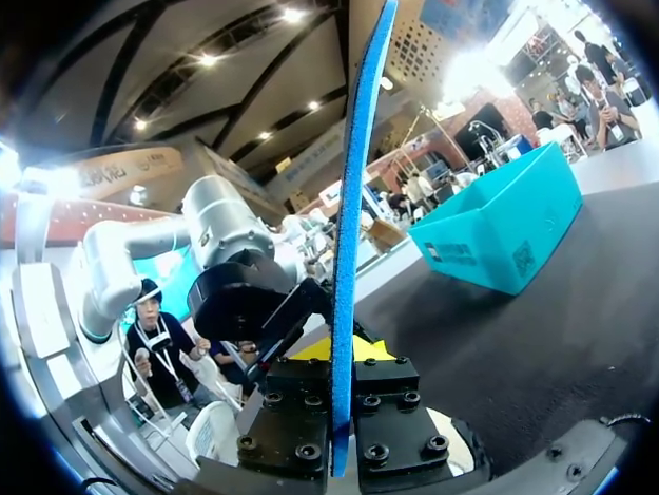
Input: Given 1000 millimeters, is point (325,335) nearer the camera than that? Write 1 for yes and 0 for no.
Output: 1
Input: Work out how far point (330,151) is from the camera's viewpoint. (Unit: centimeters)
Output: Approximately 637.5 centimeters.
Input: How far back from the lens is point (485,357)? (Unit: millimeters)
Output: Approximately 187 millimeters.
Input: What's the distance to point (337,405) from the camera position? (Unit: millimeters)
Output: Approximately 62 millimeters.
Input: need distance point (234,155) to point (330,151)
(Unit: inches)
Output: Approximately 114.7 inches.
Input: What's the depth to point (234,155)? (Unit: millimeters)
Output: Approximately 5772 millimeters.
